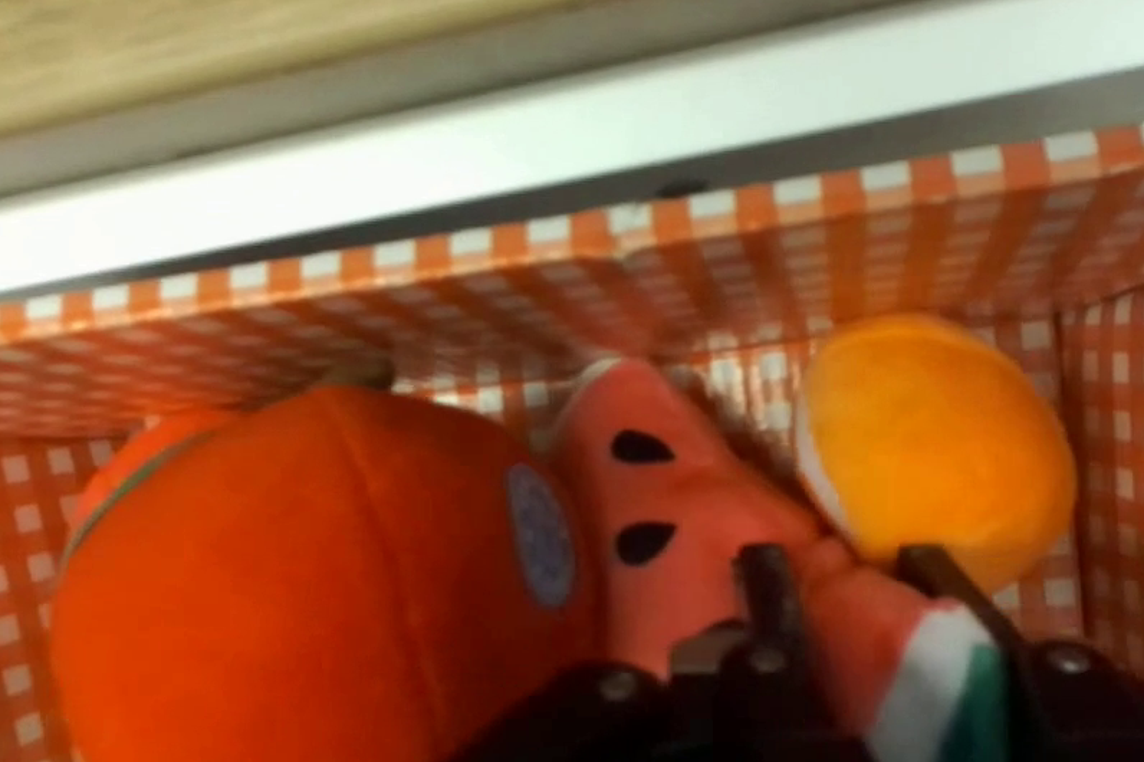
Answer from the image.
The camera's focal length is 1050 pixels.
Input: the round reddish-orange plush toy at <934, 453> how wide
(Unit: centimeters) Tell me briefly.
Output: That'd be about 5 cm.
